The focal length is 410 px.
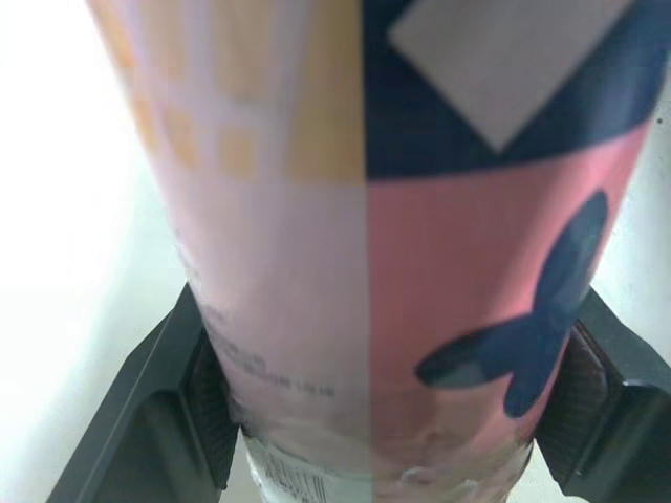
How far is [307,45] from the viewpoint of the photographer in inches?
1.52

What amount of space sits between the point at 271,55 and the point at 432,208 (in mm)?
23

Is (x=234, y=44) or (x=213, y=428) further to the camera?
(x=213, y=428)

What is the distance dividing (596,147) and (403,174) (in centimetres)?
2.5

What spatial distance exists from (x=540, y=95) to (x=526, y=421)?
4.7cm

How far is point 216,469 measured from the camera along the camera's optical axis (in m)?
0.067

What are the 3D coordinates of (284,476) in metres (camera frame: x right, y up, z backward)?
(-0.008, -0.036, -0.064)

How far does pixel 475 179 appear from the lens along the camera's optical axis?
0.045 meters

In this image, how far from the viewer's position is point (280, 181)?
0.046 metres

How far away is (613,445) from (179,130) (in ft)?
0.242

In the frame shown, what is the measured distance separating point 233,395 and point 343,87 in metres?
0.049

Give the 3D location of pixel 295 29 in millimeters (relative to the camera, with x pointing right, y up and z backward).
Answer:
(-4, 20, -38)

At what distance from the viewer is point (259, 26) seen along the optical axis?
0.039 metres

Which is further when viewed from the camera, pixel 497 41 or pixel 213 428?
pixel 213 428

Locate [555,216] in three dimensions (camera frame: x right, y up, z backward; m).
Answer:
(0.027, 0.004, -0.051)

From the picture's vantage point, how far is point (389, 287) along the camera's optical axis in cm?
5.0

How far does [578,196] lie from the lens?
51 millimetres

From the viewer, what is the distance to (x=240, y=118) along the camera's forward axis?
0.144 ft

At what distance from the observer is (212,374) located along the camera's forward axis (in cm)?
6.3
